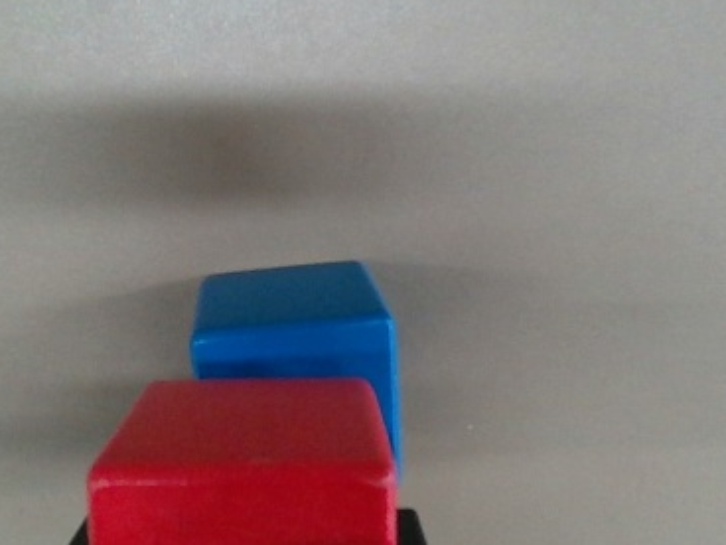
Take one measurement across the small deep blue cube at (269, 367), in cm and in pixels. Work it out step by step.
True size ≈ 5.0 cm
Edge pixels: (192, 367), (399, 367)
Apparent size = 399 − 192 = 207 px
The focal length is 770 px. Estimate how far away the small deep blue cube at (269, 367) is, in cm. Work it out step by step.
Depth = focal length × true size / apparent size = 770 × 5.0 / 207 = 18.6 cm
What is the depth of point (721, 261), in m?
0.239
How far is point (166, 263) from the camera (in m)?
0.225
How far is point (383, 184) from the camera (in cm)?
22.3
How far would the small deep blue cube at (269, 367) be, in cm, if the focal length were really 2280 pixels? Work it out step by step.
Depth = focal length × true size / apparent size = 2280 × 5.0 / 207 = 55.1 cm
